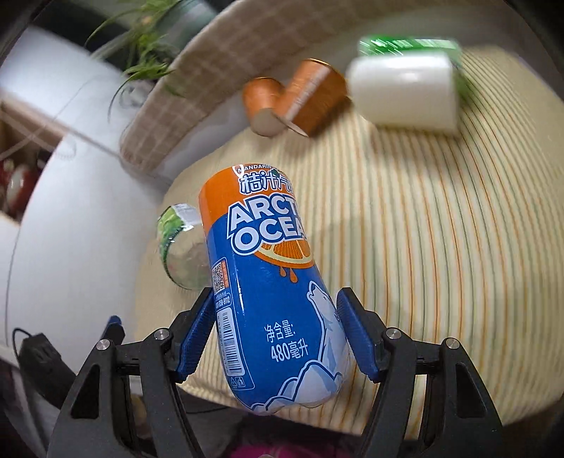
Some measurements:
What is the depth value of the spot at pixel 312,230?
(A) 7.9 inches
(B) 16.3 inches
A
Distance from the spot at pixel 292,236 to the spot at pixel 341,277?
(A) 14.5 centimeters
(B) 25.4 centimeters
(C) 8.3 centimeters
C
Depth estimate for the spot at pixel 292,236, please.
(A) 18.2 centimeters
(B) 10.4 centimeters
B
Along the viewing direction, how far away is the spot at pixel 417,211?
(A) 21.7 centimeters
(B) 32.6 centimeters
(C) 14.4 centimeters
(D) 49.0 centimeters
C
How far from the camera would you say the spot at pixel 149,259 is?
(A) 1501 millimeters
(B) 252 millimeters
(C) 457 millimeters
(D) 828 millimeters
C
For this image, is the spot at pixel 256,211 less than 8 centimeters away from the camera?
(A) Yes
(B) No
B
